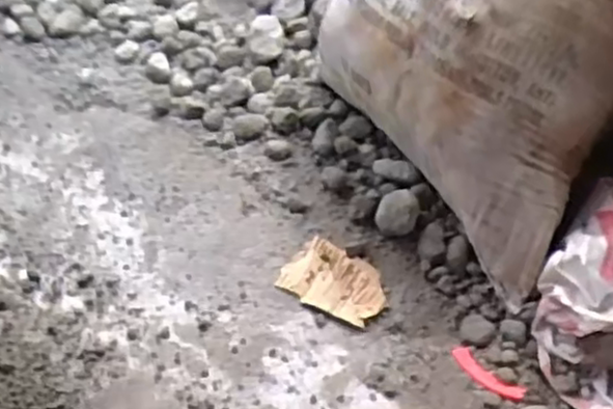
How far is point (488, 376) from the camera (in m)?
1.058
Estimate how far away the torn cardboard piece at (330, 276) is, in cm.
113.5
